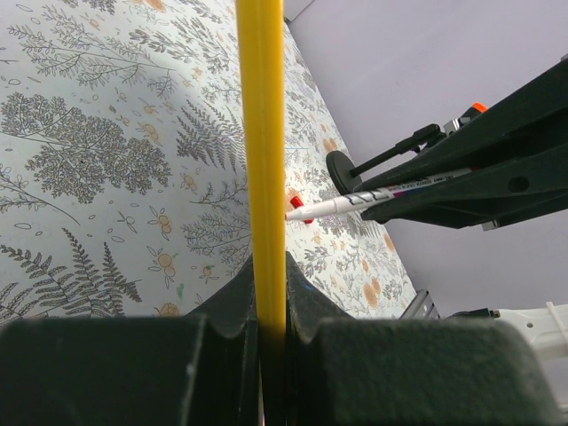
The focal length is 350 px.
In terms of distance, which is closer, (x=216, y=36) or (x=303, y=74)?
(x=216, y=36)

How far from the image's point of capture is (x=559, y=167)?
163mm

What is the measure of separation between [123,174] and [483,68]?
714 millimetres

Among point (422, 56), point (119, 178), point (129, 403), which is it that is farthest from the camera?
point (422, 56)

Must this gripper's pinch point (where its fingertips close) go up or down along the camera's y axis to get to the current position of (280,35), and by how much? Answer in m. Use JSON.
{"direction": "up", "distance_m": 0.044}

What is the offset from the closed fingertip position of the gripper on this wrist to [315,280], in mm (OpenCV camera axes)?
(50, 64, 295)

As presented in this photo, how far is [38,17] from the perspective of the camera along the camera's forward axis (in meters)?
0.283

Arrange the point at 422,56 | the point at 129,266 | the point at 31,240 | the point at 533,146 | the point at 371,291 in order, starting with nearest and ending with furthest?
the point at 533,146
the point at 31,240
the point at 129,266
the point at 371,291
the point at 422,56

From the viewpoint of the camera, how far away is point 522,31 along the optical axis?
644 mm

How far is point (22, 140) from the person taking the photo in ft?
0.754

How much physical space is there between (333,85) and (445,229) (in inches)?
16.79

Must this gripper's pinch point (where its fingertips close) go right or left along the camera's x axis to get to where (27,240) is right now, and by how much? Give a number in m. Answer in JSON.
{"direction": "left", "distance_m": 0.149}

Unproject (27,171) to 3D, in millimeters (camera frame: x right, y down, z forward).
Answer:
(-163, -29, 224)

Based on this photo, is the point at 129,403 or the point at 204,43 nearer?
the point at 129,403

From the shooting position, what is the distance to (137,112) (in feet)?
1.066

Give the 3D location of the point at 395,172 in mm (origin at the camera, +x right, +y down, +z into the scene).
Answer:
(68, -25, 199)

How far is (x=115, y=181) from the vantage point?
0.274 metres

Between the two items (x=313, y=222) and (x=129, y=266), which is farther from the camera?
(x=313, y=222)

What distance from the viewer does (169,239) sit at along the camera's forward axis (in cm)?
29.2

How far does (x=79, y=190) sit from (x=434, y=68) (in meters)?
0.735

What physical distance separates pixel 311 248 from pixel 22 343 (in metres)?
0.444

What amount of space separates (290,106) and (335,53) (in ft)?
0.998

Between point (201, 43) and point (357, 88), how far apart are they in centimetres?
45.4

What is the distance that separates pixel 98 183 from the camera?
0.858 ft

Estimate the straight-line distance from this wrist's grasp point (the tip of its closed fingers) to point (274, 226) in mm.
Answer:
87

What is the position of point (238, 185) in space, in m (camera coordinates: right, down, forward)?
(-0.044, -0.035, 0.401)

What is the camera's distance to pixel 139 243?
26.8 centimetres
